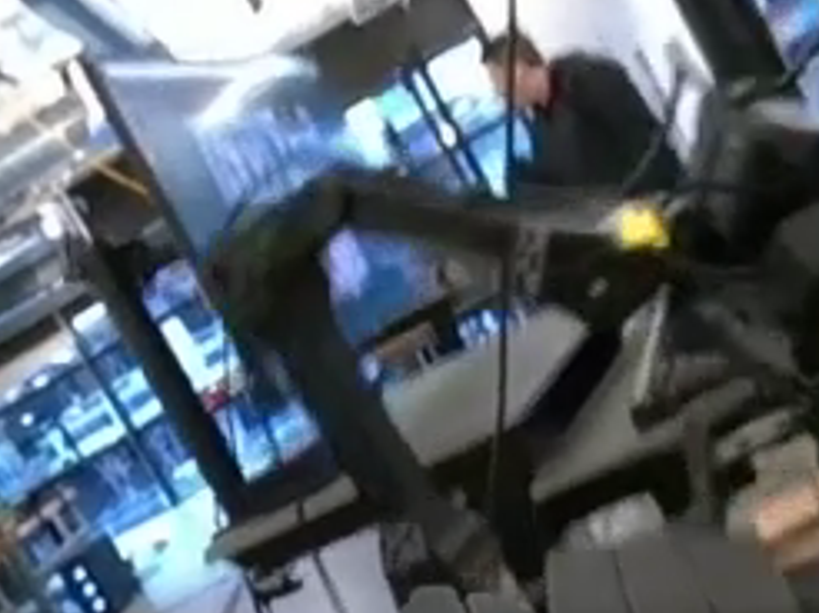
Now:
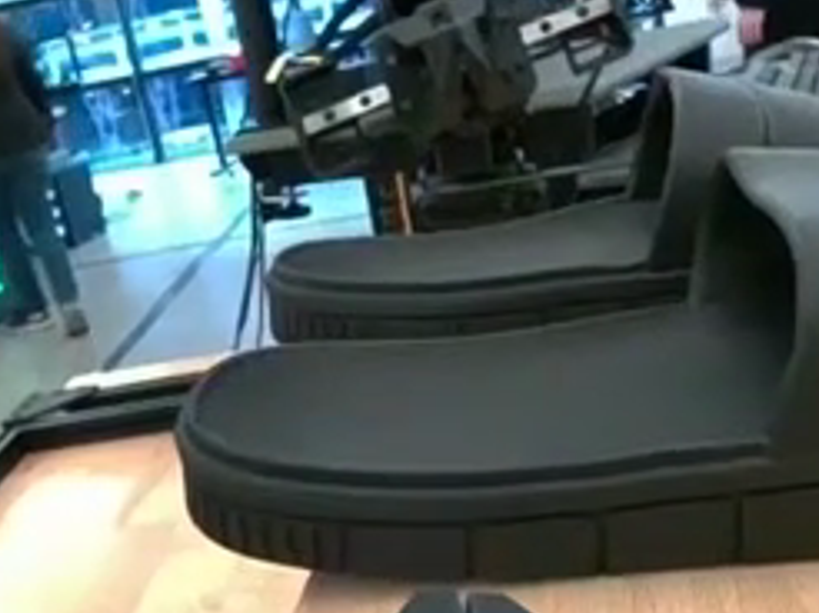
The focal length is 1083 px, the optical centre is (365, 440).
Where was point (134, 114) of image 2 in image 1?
[139, 466]
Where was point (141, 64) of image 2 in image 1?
[132, 421]
